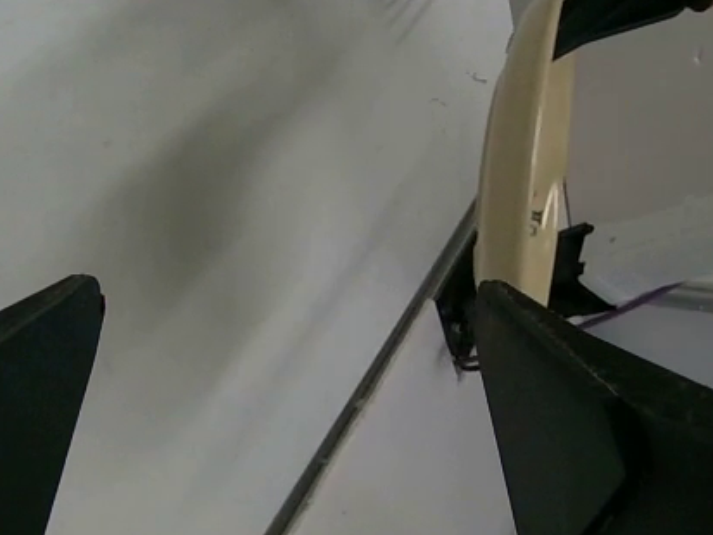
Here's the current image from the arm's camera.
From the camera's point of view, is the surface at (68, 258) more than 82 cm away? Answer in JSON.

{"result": false}

